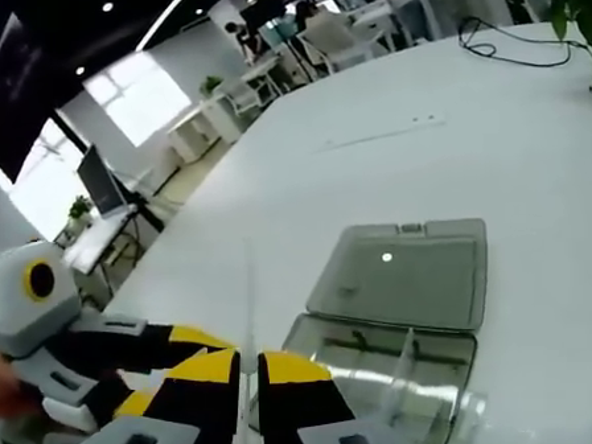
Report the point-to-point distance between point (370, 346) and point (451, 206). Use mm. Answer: 188
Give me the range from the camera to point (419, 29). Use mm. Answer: 1797
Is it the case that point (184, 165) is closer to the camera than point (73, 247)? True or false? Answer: false
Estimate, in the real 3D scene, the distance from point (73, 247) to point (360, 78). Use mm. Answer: 2749
